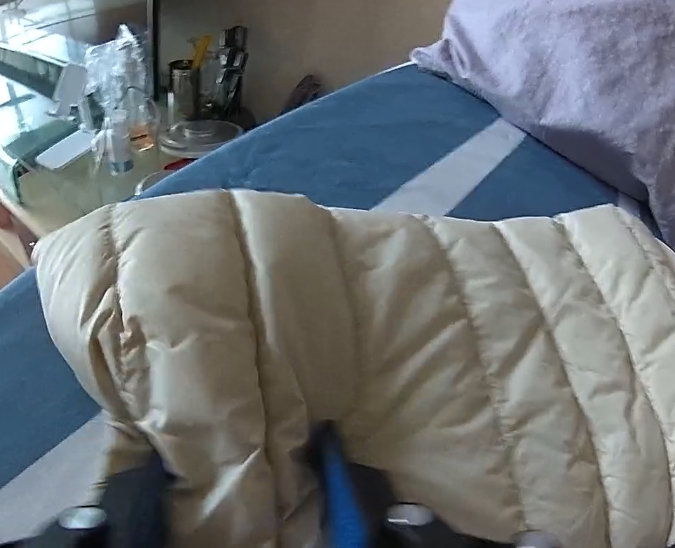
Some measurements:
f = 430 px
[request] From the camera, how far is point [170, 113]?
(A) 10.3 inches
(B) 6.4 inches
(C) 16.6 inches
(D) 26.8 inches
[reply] D
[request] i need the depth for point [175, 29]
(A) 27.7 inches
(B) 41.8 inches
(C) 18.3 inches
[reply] A
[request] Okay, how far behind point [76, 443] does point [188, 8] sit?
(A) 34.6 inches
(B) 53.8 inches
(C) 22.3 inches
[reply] C
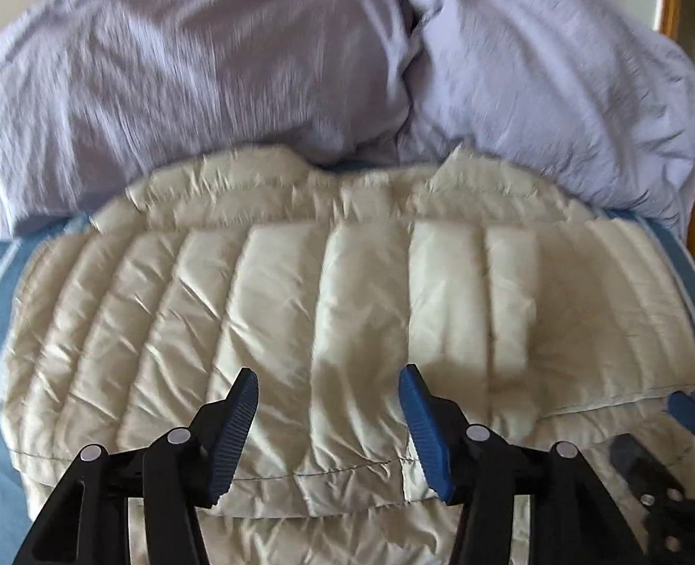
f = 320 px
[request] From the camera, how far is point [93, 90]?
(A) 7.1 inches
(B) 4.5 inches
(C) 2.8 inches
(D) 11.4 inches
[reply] A
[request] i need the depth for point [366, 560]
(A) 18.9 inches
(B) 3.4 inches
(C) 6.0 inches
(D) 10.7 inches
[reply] B
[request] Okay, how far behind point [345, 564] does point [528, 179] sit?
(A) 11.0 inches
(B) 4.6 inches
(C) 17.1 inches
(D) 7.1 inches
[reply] D
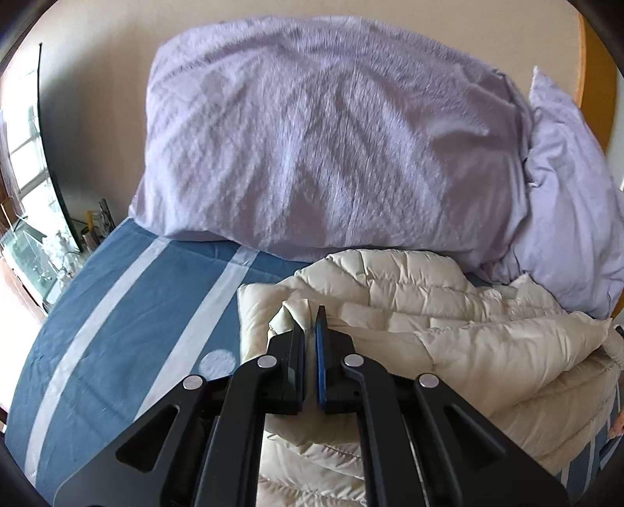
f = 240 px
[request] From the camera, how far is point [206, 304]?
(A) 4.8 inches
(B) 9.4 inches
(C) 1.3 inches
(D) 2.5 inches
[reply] B
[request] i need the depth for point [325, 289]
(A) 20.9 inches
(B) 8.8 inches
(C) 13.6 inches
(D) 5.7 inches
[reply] B
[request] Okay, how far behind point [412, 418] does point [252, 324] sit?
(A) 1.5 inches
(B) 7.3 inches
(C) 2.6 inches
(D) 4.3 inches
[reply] D
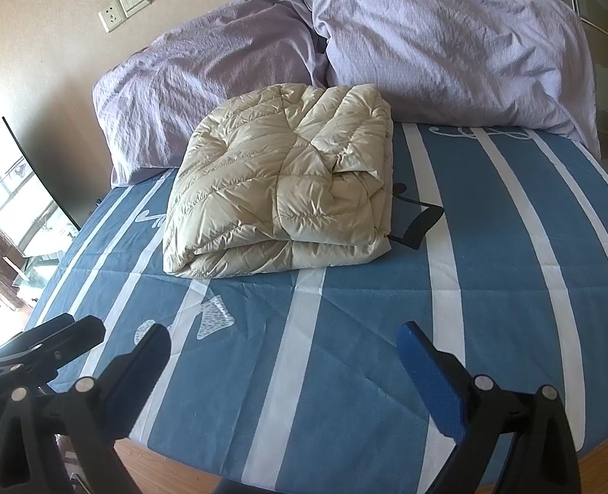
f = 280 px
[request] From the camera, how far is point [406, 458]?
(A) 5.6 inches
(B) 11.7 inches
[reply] A
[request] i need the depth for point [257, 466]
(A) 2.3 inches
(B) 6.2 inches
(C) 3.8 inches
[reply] B
